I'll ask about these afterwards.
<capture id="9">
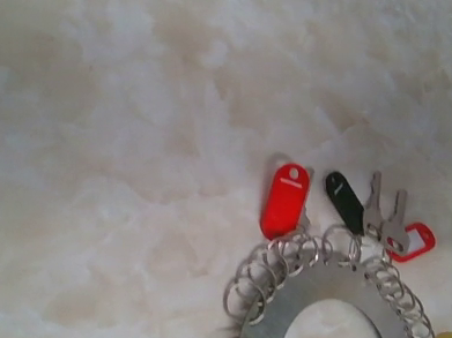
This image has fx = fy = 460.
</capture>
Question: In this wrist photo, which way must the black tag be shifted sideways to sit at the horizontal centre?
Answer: left

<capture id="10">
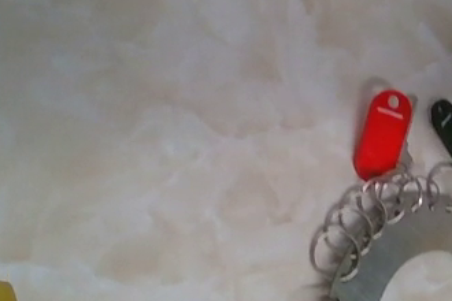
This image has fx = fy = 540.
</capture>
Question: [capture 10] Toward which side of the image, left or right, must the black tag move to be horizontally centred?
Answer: left

